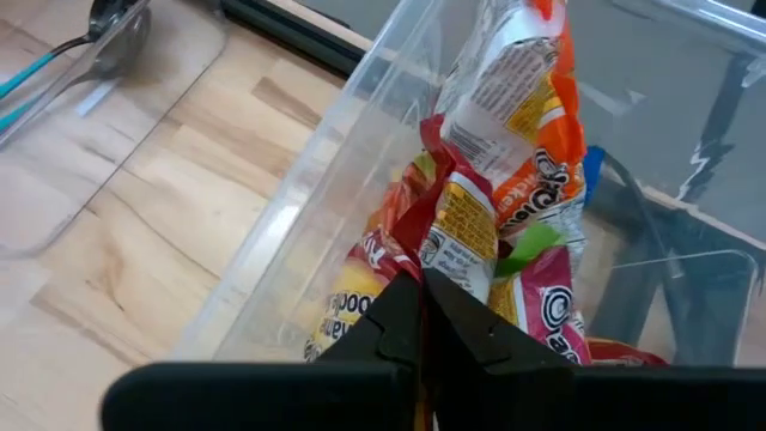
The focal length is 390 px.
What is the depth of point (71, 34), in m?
0.306
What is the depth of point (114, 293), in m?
0.251
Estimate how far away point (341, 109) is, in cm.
12.9
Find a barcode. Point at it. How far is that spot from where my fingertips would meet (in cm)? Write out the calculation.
Where the fingertips would meet: at (421, 283), depth ~ 10.9 cm
Barcode: at (474, 147), depth ~ 12.9 cm
Forward = object depth - fingertip depth = 12.9 - 10.9 = 2.0 cm
Right of the fingertips ~ 2.0 cm
Down from the fingertips ~ -4.2 cm
Distance = sqrt(forward**2 + right**2 + down**2) = sqrt(2.0**2 + 2.0**2 + (-4.2)**2) = 5.1 cm
